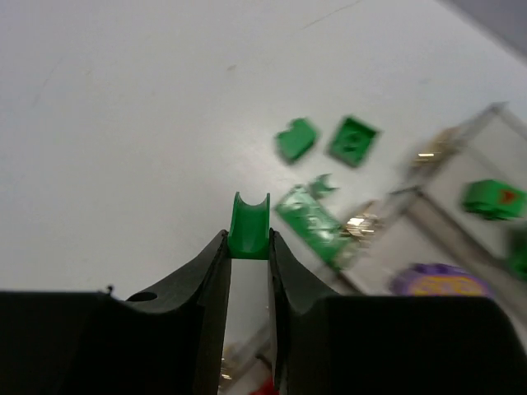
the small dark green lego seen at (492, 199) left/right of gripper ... right
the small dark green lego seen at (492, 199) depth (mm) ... 241
